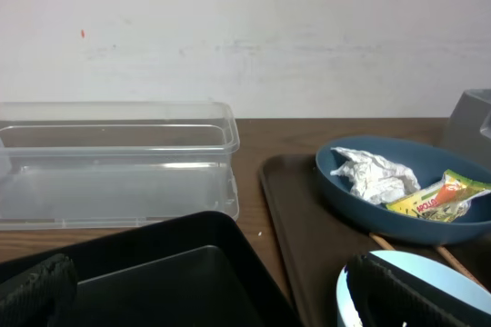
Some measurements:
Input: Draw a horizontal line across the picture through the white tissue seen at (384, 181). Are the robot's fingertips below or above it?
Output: In the picture, the robot's fingertips are below the white tissue seen at (384, 181).
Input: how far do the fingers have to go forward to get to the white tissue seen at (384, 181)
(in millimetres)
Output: 247 mm along the approach axis.
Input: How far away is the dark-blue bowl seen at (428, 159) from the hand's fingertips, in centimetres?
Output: About 43 cm.
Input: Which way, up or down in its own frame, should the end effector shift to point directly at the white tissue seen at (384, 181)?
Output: It's down in the gripper's frame.
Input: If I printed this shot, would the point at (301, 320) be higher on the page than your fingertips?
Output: No.
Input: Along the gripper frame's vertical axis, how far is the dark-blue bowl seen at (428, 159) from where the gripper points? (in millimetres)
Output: It's 97 mm down in the gripper's frame.
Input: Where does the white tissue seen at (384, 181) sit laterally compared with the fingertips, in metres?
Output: About 0.22 m to the right, I think.
